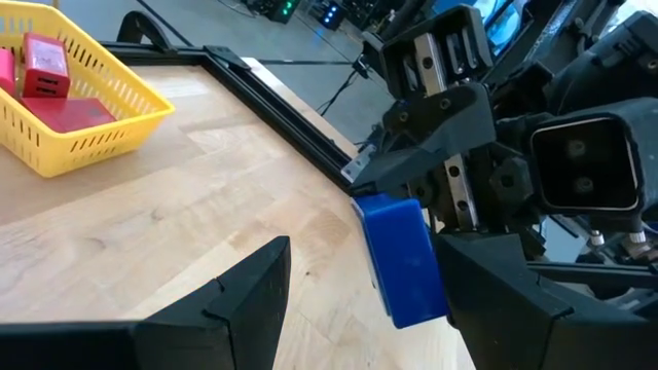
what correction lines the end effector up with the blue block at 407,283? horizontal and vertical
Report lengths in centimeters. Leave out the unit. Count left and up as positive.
-1.1, 0.0
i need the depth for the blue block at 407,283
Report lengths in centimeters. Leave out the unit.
9.2
